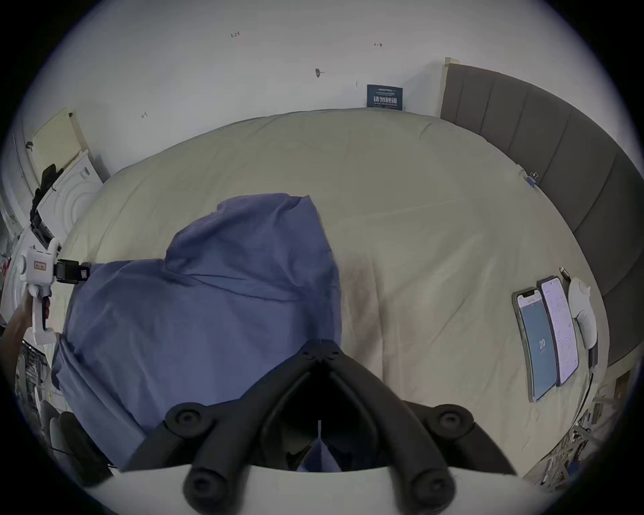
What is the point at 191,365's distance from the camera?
0.138m

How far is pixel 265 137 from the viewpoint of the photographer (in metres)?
0.450

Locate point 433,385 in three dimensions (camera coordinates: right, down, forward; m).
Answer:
(0.095, 0.109, 0.122)

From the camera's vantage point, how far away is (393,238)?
0.210 meters

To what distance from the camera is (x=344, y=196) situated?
0.256m

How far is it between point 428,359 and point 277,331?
0.133 m

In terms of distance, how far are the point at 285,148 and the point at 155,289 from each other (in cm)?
37.0

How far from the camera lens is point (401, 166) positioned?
0.301 metres

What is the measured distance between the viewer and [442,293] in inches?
6.60

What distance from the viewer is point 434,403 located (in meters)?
0.112

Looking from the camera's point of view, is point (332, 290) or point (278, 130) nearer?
point (332, 290)

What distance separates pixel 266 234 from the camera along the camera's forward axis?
187 millimetres

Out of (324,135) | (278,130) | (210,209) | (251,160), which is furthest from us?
(278,130)

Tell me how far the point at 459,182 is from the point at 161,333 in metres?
0.488

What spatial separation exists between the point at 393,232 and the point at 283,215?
0.128 metres

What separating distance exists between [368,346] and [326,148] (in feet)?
1.220

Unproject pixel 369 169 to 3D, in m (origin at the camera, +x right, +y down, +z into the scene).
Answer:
(0.081, -0.151, 0.297)

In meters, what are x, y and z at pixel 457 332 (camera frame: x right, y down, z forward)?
(0.129, 0.072, 0.144)

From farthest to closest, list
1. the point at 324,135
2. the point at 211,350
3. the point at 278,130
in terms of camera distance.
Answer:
the point at 278,130, the point at 324,135, the point at 211,350

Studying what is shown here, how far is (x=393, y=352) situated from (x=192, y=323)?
19.1 cm

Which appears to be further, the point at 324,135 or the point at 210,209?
the point at 324,135

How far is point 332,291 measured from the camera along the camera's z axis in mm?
159

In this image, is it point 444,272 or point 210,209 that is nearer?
point 444,272
